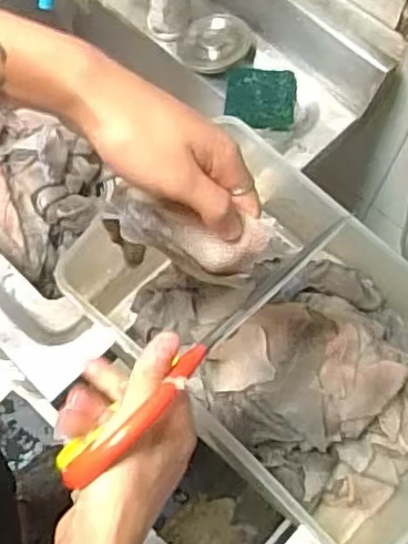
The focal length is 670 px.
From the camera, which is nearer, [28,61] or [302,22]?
[28,61]

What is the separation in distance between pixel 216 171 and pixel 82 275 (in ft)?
1.073

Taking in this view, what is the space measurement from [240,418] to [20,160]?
18.28 inches

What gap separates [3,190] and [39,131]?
3.55 inches

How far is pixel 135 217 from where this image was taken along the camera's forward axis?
0.418 meters

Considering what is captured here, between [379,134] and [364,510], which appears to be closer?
[364,510]

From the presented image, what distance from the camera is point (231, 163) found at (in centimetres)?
39.2

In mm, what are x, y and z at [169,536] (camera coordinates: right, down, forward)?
(-70, 531, 1324)

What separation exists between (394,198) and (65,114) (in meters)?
0.641

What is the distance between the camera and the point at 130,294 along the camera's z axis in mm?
682

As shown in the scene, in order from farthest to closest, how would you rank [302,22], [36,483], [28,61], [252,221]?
[36,483]
[302,22]
[252,221]
[28,61]

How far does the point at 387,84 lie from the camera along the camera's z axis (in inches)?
30.72

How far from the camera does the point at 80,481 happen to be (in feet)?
1.215

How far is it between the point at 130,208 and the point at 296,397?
235 mm

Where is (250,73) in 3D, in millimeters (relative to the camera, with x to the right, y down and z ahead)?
(51, -225, 784)

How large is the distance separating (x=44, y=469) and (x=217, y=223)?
1101mm

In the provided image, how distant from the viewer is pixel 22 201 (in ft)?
2.794

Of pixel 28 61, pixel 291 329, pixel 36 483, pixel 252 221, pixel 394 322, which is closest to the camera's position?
pixel 28 61

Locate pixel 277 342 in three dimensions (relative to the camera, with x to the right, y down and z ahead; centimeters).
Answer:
(6.2, 6.0, 57.1)

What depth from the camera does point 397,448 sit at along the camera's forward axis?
0.598 m

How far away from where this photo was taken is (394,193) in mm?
905

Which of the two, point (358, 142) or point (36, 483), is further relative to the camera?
point (36, 483)

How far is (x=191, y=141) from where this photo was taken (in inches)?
14.60
